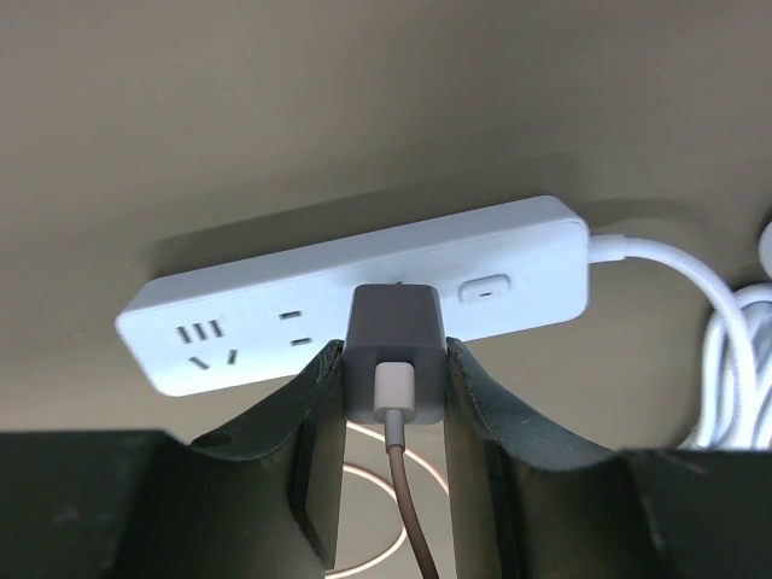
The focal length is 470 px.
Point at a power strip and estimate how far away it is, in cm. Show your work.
Position in the image: (247, 320)
Edges: (128, 346), (587, 251)
Apparent size = sqrt((587 - 128)^2 + (346 - 251)^2) = 469 px
Real size: about 17.3 cm
Distance from the camera = focal length * real size / apparent size = 470 * 17.3 / 469 = 17.3 cm
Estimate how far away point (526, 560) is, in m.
0.058
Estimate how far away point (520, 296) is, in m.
0.174
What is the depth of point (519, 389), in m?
0.234
